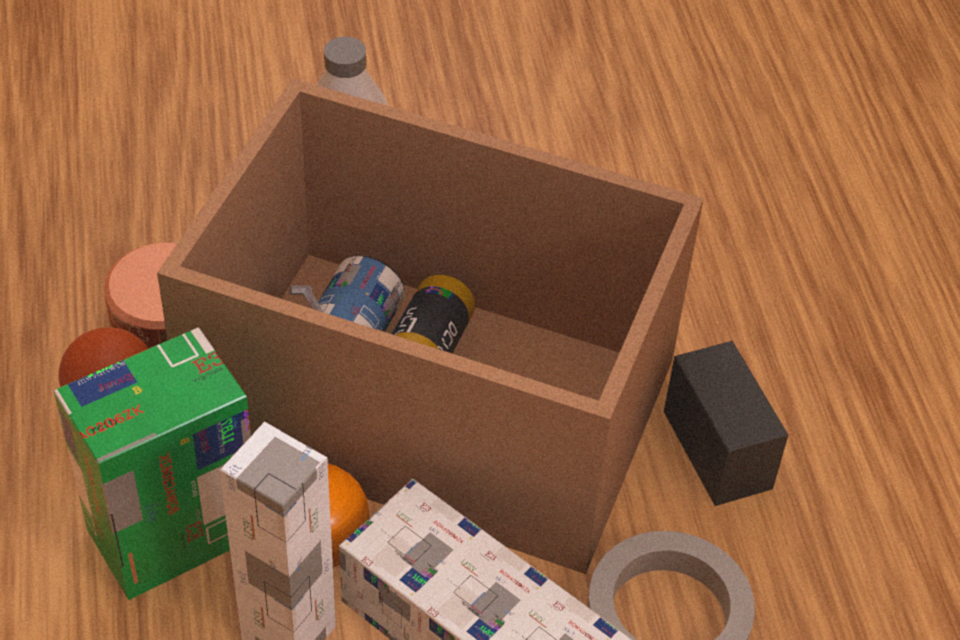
d_depth(point (234, 127), the box seen at (724, 423))	26 centimetres.
direct distance the hex key seen at (308, 294)–point (234, 127)	25 centimetres.
point (104, 363) distance from lens	117 centimetres.
camera proximity point (292, 574) vs the hex key seen at (308, 294)	Point (292, 574).
camera range to point (196, 429)	104 centimetres.
sensor-to-point (408, 441) distance	111 centimetres.
point (126, 405) depth value	103 centimetres.
point (491, 412) observed depth	106 centimetres.
